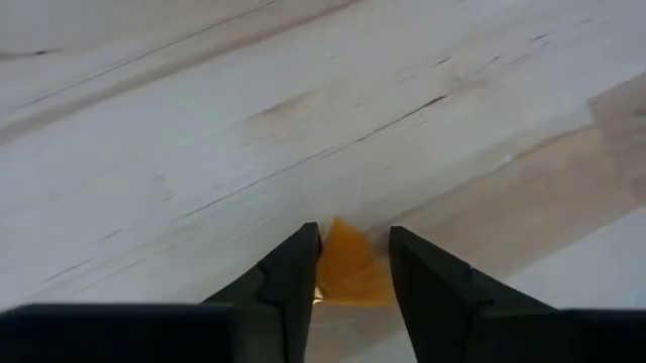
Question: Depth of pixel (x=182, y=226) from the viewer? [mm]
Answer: It's about 107 mm away.

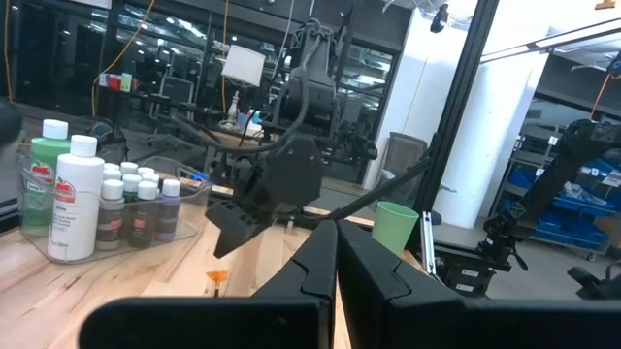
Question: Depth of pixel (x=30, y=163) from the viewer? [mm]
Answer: It's about 423 mm away.

